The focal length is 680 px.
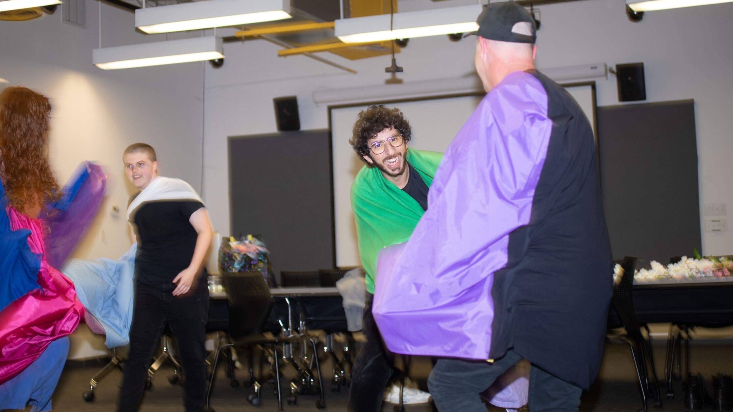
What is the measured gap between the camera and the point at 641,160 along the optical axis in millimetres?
7511

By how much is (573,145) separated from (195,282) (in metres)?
2.41

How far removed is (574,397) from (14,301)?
203cm

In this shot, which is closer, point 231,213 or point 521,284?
point 521,284

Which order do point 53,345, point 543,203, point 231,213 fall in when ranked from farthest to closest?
point 231,213, point 53,345, point 543,203

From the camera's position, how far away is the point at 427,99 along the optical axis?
823 cm

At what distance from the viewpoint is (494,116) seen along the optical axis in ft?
5.23

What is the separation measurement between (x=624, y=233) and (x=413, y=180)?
5.65 m

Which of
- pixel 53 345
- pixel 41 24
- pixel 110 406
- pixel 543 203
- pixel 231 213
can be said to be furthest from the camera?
pixel 231 213

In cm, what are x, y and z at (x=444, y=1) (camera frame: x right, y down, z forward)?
(95, -249, 823)

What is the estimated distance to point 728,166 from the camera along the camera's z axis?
7.32m

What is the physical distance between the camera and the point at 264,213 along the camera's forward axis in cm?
886

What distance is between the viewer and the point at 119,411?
11.0 ft

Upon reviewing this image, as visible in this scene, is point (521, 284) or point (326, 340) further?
point (326, 340)

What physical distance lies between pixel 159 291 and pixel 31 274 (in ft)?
3.02

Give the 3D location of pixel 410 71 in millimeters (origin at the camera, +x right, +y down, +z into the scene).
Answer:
(545, -1666, 8396)

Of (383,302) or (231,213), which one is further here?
(231,213)

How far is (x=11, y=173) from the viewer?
8.48ft

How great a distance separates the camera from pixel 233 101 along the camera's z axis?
9.15 meters

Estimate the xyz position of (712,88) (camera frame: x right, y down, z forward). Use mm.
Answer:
(3779, -1279, 7374)

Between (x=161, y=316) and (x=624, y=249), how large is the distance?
221 inches

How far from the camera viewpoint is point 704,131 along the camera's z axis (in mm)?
7396

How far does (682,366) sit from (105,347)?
5.52m
